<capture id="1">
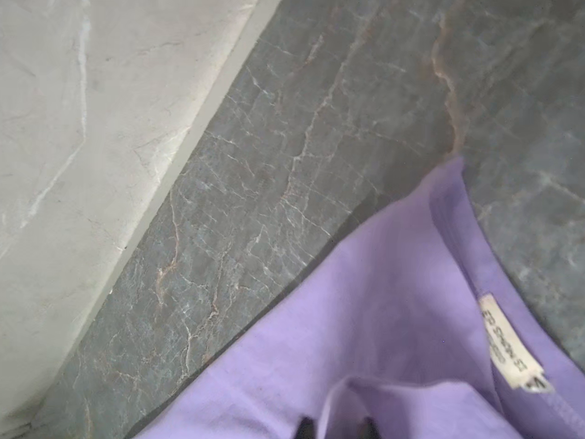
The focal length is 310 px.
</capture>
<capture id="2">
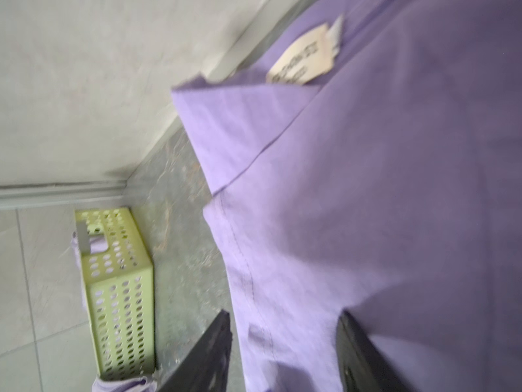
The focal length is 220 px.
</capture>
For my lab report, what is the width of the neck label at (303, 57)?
Something like 19 mm.

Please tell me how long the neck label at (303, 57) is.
Somewhere around 36 mm.

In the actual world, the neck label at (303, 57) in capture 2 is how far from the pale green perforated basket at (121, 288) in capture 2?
Roughly 382 mm in a straight line.

